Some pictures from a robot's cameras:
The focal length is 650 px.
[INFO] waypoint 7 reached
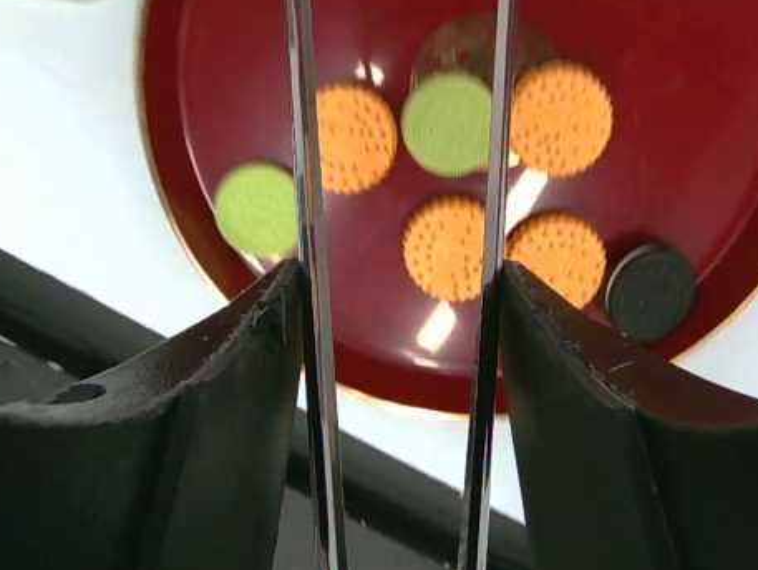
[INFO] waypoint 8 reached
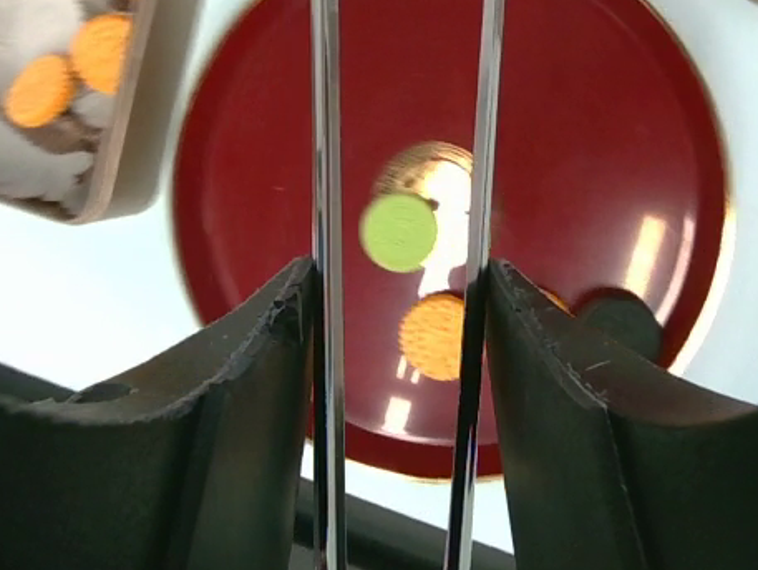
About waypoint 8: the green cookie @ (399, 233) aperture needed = 0.04 m
